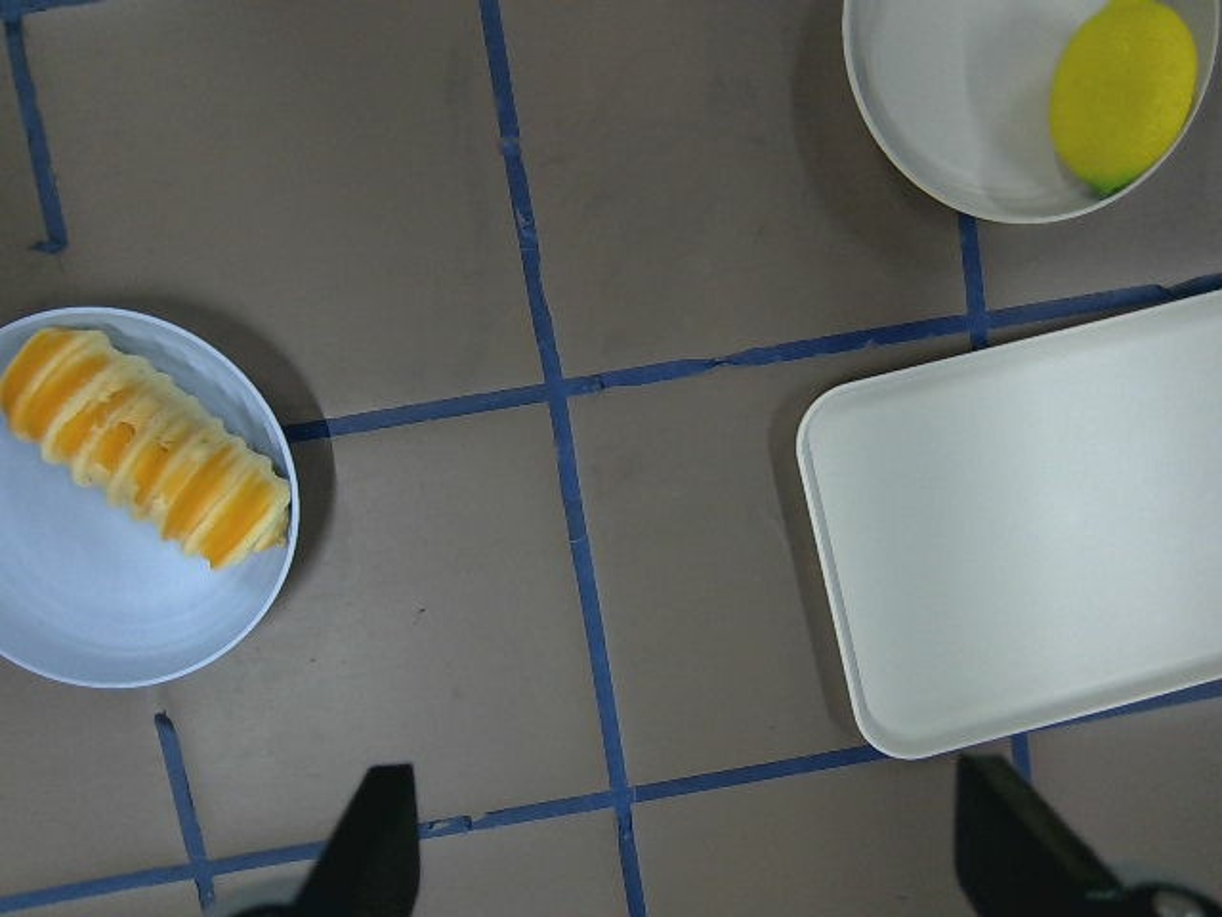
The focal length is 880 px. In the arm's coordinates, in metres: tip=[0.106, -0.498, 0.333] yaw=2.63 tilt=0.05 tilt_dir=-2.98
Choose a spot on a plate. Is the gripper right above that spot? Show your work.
Plate: pixel (1016, 497)
Going straight down, the gripper lands at: (616, 524)
Gap right in the picture ≈ 0.229 m
Gap up in the picture ≈ 0.011 m
Picture right, in the arm's axes = (cos(yaw), sin(yaw)) = (cos(2.63), sin(2.63)) = (-0.872, 0.490)
Picture up, in the arm's axes = (-sin(yaw), cos(yaw)) = (-0.490, -0.872)
Move = gap right * picture right + gap up * picture up = 0.229 * (-0.872, 0.490) + 0.011 * (-0.490, -0.872) = (-0.205, 0.103) m
Target = tip + move = (0.106, -0.498) + (-0.205, 0.103) = (-0.099, -0.395) m
Length of the move = sqrt((-0.205)^2 + 0.103^2) = 0.229 m
Lined up (within 0.02 m)? 0.229 >= 0.02, so no
